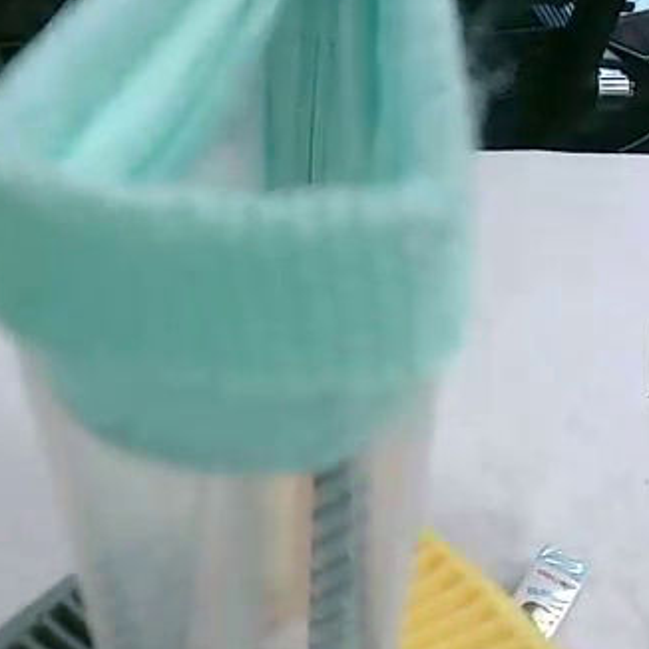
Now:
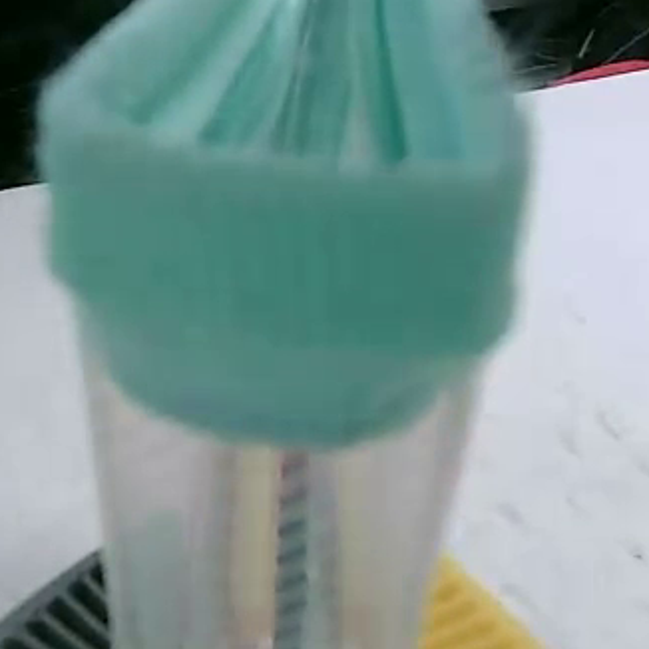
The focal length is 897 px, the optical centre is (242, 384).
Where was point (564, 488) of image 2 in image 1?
out of view
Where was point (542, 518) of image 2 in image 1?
out of view
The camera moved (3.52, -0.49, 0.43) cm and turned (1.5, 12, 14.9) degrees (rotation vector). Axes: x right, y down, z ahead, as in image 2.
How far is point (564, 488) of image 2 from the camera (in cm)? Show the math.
In image 1: out of view, so can't triangulate
Depth by eye ~ 32.4 cm
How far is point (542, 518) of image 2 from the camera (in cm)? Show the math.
In image 1: out of view, so can't triangulate
Depth by eye ~ 31.2 cm
